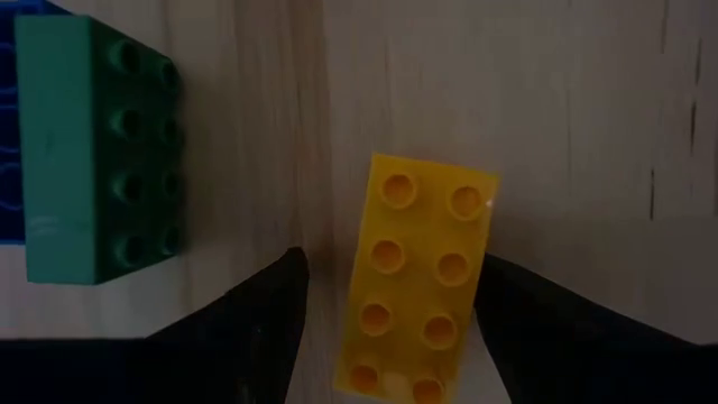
### Give the lateral move that would center the gripper on the yellow brick near <421, 275>.
right 0.3 cm

